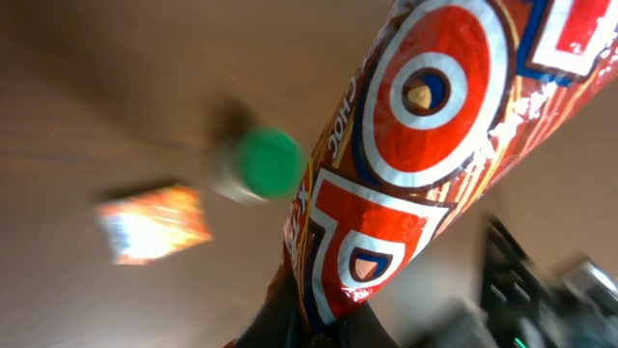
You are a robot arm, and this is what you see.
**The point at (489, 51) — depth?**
5.2 cm

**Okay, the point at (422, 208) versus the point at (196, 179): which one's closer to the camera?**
the point at (422, 208)

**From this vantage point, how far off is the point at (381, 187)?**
6.1 cm

